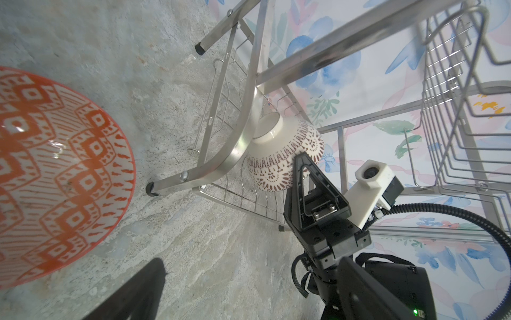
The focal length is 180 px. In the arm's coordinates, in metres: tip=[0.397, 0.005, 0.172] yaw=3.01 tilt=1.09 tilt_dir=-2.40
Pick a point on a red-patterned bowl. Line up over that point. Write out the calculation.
Red-patterned bowl: pixel (55, 171)
Going straight down, the gripper lands at: (131, 244)
Gap right in the picture ≈ -0.069 m
Gap up in the picture ≈ 0.059 m
Picture right, in the arm's axes = (cos(yaw), sin(yaw)) = (cos(3.01), sin(3.01)) = (-0.991, 0.131)
Picture up, in the arm's axes = (-sin(yaw), cos(yaw)) = (-0.131, -0.991)
Move = gap right * picture right + gap up * picture up = -0.069 * (-0.991, 0.131) + 0.059 * (-0.131, -0.991) = (0.061, -0.068) m
New position = tip + move = (0.397, 0.005) + (0.061, -0.068) = (0.458, -0.063) m
Distance to move = sqrt(0.061^2 + (-0.068)^2) = 0.091 m
Lined up before moving (within 0.02 m)? 0.091 >= 0.02, so no
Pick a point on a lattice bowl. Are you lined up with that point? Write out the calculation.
Lattice bowl: pixel (279, 155)
Going straight down, the gripper lands at: (131, 244)
Gap right in the picture ≈ 0.094 m
Gap up in the picture ≈ 0.090 m
Picture right, in the arm's axes = (cos(yaw), sin(yaw)) = (cos(3.01), sin(3.01)) = (-0.991, 0.131)
Picture up, in the arm's axes = (-sin(yaw), cos(yaw)) = (-0.131, -0.991)
Move = gap right * picture right + gap up * picture up = 0.094 * (-0.991, 0.131) + 0.090 * (-0.131, -0.991) = (-0.105, -0.077) m
New position = tip + move = (0.397, 0.005) + (-0.105, -0.077) = (0.292, -0.072) m
Distance to move = sqrt((-0.105)^2 + (-0.077)^2) = 0.130 m
Lined up (within 0.02 m)? 0.130 >= 0.02, so no
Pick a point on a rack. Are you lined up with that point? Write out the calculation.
Rack: pixel (240, 139)
Going straight down, the gripper lands at: (131, 244)
Gap right in the picture ≈ 0.010 m
Gap up in the picture ≈ 0.077 m
Picture right, in the arm's axes = (cos(yaw), sin(yaw)) = (cos(3.01), sin(3.01)) = (-0.991, 0.131)
Picture up, in the arm's axes = (-sin(yaw), cos(yaw)) = (-0.131, -0.991)
Move = gap right * picture right + gap up * picture up = 0.010 * (-0.991, 0.131) + 0.077 * (-0.131, -0.991) = (-0.020, -0.075) m
New position = tip + move = (0.397, 0.005) + (-0.020, -0.075) = (0.377, -0.070) m
Distance to move = sqrt((-0.020)^2 + (-0.075)^2) = 0.078 m
Lined up (within 0.02 m)? 0.078 >= 0.02, so no
